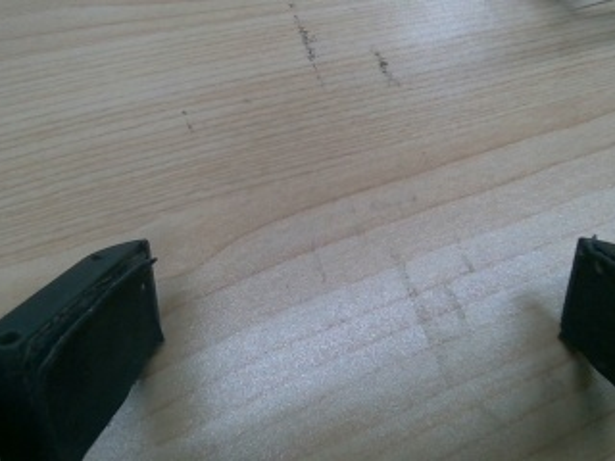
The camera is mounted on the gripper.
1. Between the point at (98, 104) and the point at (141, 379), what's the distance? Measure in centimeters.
Close to 9.2 cm.
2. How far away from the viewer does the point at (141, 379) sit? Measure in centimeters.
Somewhere near 8.7 cm.
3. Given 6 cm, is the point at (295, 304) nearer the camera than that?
no
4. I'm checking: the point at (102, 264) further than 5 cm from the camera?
yes
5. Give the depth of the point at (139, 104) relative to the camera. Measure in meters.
The camera is 0.134 m from the point at (139, 104).
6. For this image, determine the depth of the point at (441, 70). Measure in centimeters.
Looks like 13.7 cm.
